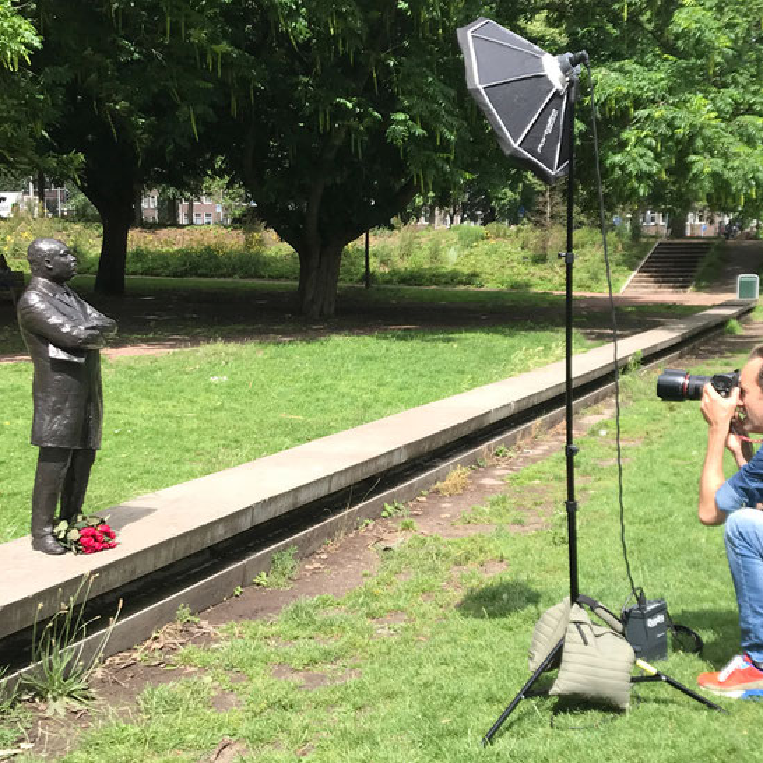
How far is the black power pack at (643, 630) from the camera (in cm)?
447.3
